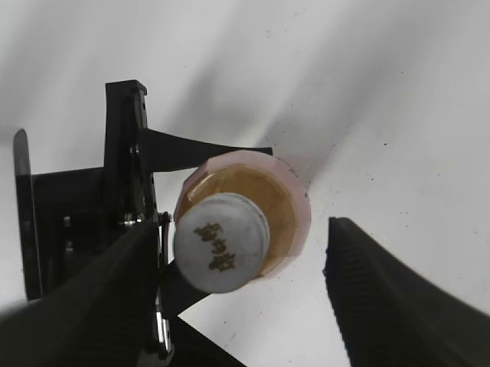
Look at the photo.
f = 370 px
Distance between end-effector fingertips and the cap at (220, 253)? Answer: About 0.5 in
